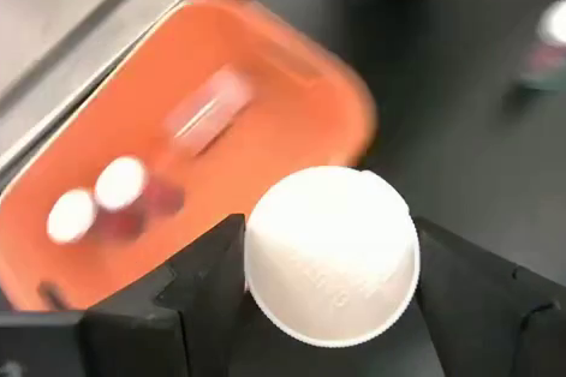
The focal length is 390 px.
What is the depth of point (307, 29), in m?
0.300
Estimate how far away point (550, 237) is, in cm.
23.1
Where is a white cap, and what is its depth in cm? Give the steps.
Position in the image: (75, 210)
Edges: (50, 238), (90, 198)
Size in the image = √((90 - 50)² + (238 - 198)²) = 57 px
Real size ≈ 3.5 cm
Distance from the camera = focal length × real size / size in the image = 390 × 3.5 / 57 = 23.9 cm
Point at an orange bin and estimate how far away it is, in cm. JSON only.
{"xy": [304, 125], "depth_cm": 27.7}
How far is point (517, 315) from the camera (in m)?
0.061
